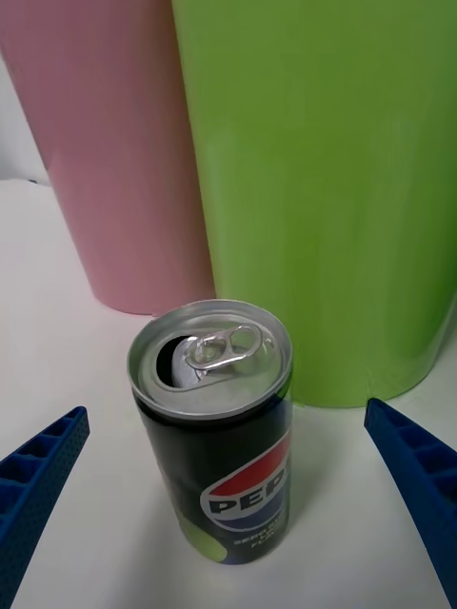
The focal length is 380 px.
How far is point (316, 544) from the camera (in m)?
0.160
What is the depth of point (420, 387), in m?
0.223
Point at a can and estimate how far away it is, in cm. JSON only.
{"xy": [214, 438], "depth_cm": 10.2}
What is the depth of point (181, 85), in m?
0.216
